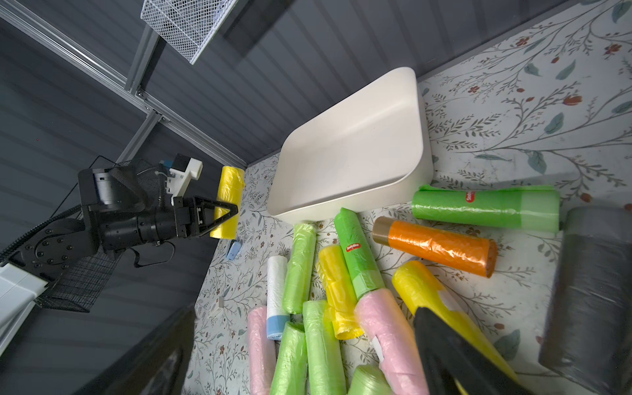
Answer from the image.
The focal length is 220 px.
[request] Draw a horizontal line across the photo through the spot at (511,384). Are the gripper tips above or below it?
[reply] above
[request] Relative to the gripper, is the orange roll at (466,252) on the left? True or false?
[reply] false
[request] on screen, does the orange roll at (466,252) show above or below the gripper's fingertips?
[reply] above
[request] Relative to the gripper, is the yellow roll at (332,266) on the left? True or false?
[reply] false
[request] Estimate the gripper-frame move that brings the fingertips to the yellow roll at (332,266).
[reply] 41 mm to the right / 178 mm down / 217 mm forward
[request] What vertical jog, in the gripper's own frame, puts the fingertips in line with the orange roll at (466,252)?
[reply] 84 mm down
